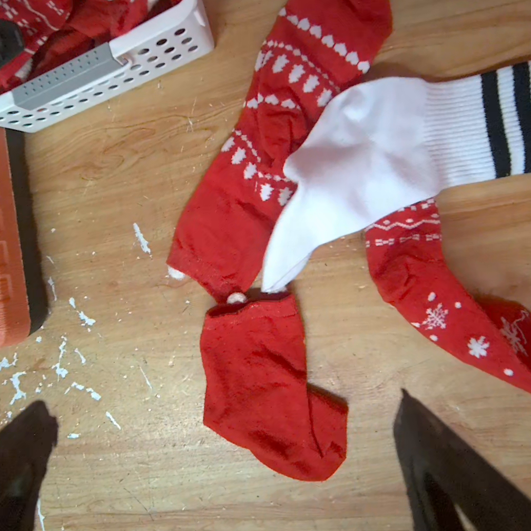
- how much to move the arm left or right and up or down so it lines up with the white striped sock located at column 415, row 140
Give it in inches.
= right 5.2 and up 0.9
- Lining up with the tree-patterned red sock located at column 277, row 118 — what's the left/right and up/down move for the gripper? Give it in inches.
= right 1.5 and up 1.2
- I need to know whether the plain red sock located at column 256, row 386 is less than 10 inches from the hand's fingertips. Answer yes or no.
= Yes
- The distance from the gripper fingertips to the snowflake red sock located at column 459, row 315 is what? Give it in inches. Leave out the unit.
= 7.3
- What forward advance puts the fingertips level with the white striped sock located at column 415, row 140? Give it in inches. Leave out the unit.
= 7.2
- How far forward must the end effector still travel before its fingertips draw level with the tree-patterned red sock located at column 277, row 118? Give it in inches. Leave out the unit.
= 8.2
